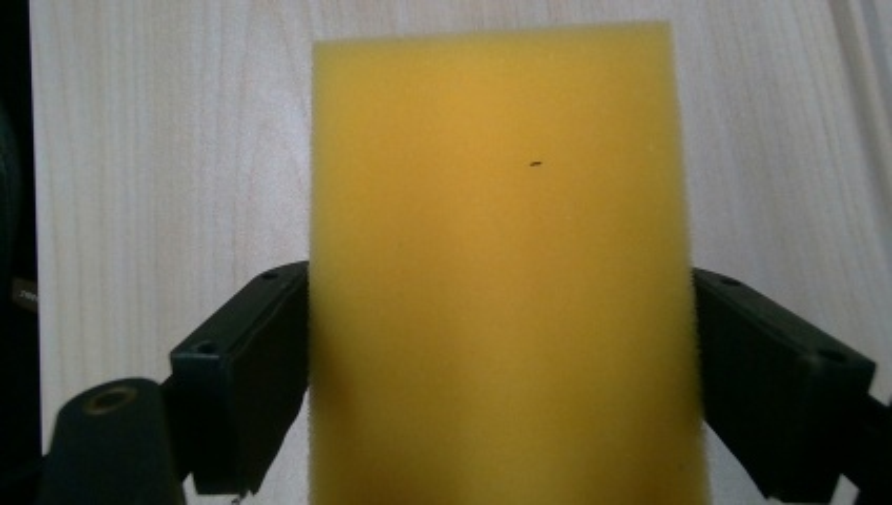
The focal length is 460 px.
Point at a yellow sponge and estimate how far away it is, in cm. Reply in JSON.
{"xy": [503, 375], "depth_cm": 7.4}
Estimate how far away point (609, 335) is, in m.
0.075
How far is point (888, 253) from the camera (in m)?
0.109
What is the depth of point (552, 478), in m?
0.074
